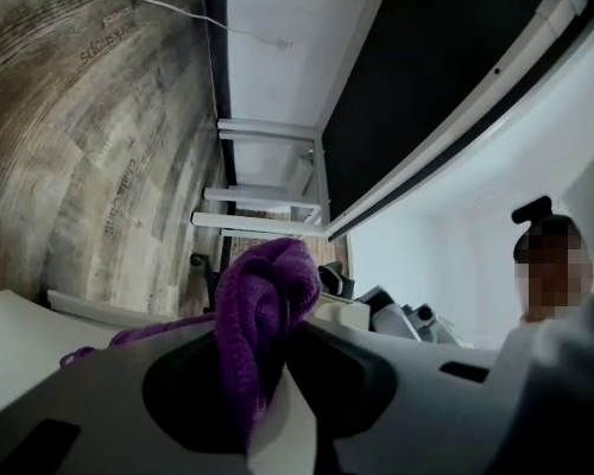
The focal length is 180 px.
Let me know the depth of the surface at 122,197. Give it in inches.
approx. 11.0 inches
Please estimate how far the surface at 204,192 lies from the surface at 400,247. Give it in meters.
approx. 2.364 meters
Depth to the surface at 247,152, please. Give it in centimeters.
approx. 134.4 centimeters
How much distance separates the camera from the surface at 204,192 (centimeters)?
approx. 92.0 centimeters
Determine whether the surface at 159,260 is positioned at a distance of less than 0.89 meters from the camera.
yes
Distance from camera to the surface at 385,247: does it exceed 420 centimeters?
no
